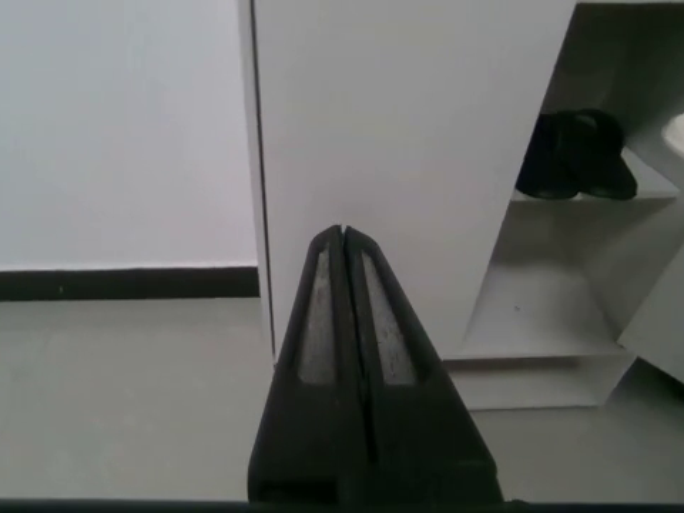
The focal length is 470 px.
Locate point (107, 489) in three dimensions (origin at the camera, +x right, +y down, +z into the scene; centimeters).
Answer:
(-32.3, 32.2, 62.1)

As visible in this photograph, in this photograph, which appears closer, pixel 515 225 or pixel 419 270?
pixel 419 270

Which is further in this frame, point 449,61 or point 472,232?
point 472,232

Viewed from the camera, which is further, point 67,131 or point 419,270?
point 67,131

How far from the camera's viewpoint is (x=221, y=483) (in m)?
0.642

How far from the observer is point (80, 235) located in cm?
78.3

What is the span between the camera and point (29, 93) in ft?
2.056

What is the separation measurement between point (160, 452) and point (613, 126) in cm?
76.7

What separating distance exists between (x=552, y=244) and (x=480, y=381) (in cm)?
27.0

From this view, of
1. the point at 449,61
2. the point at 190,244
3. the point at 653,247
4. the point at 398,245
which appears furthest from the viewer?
the point at 190,244

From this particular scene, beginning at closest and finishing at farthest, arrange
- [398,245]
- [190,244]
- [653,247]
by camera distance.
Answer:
[398,245]
[653,247]
[190,244]

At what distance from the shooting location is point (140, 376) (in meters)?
0.756

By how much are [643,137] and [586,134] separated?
0.079 m

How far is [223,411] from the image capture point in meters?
0.724

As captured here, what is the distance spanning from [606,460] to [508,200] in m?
0.478

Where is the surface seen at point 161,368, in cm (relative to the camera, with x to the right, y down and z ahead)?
(-30.4, 18.9, 77.2)

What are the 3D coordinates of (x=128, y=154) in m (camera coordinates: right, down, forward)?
(-0.326, -0.157, 0.701)

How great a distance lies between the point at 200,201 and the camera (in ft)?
2.515

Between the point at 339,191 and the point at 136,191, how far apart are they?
440 millimetres

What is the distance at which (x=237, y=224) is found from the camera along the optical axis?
80.4 cm

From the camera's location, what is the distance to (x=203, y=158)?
2.358ft

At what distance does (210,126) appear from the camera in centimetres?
68.8

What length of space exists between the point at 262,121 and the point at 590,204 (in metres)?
0.574
